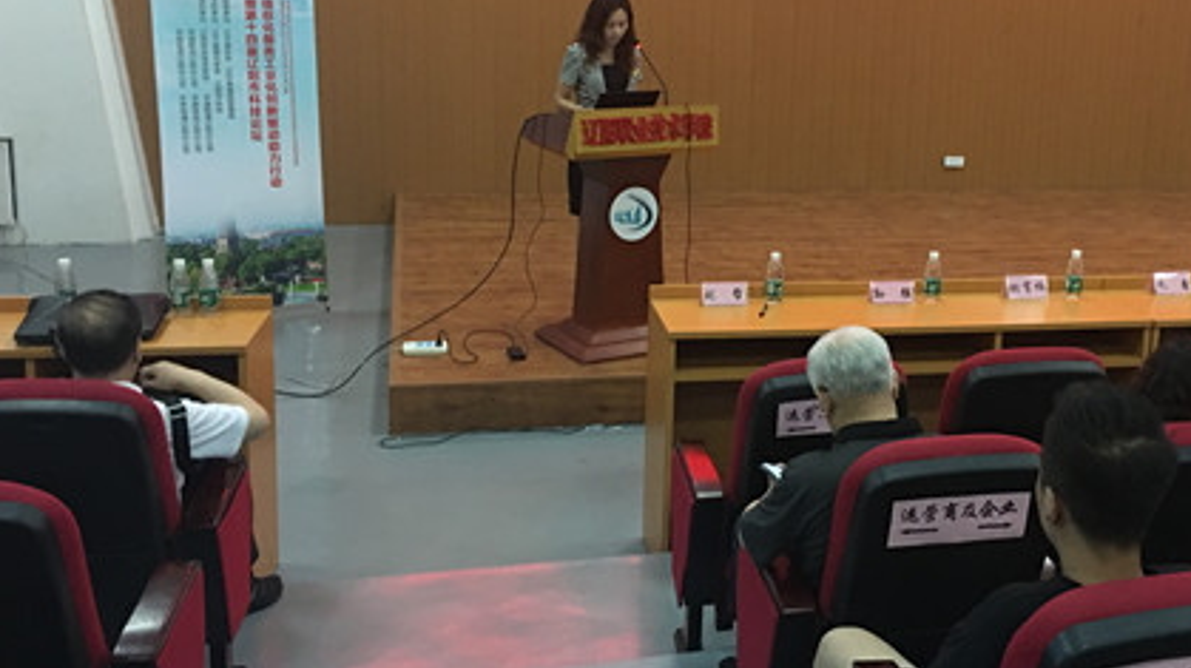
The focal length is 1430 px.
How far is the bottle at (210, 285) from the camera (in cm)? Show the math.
Edges: (208, 256), (208, 308)
Physical span ≈ 18.0 cm
Span in the image = 308 − 256 = 52 px
Distance = focal length × physical span / span in the image = 1430 × 18.0 / 52 = 495.0 cm
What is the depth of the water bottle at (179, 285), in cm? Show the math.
Edges: (180, 256), (181, 308)
Physical span ≈ 17.4 cm
Span in the image = √((181 − 180)² + (308 − 256)²) = 52 px
Distance = focal length × physical span / span in the image = 1430 × 17.4 / 52 = 478.5 cm
